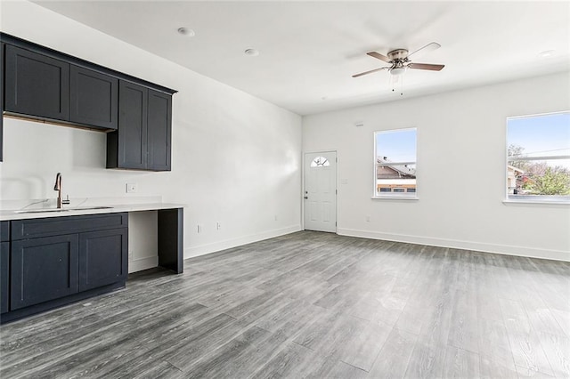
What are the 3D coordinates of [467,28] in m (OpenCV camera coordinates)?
(2.16, -1.90, 3.21)

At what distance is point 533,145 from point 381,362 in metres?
5.13

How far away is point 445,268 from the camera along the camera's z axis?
4.01m

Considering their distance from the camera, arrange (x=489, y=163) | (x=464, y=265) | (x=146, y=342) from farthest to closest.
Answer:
(x=489, y=163)
(x=464, y=265)
(x=146, y=342)

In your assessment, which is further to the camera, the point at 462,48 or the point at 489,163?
the point at 489,163

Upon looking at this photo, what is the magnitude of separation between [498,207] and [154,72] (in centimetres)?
624

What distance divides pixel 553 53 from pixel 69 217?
639cm

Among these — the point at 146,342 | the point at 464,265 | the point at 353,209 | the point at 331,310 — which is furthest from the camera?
the point at 353,209

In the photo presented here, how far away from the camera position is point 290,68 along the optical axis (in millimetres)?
4391

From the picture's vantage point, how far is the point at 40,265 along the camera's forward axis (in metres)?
2.49

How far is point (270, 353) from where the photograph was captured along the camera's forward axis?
1.95 metres

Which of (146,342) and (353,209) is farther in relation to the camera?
(353,209)

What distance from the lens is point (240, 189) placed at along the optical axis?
550cm

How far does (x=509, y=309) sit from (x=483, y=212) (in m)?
2.94

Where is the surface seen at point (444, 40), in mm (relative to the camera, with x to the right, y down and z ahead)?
(2046, -1910, 3475)

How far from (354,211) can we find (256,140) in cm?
285

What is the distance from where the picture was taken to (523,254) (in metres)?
4.73

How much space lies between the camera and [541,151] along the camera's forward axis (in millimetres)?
4703

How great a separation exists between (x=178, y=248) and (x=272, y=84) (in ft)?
10.9

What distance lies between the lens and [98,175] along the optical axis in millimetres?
3395

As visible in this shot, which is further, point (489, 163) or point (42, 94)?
point (489, 163)

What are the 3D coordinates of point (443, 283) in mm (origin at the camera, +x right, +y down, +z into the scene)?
(1985, 1173, 3389)

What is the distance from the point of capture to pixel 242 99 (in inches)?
217
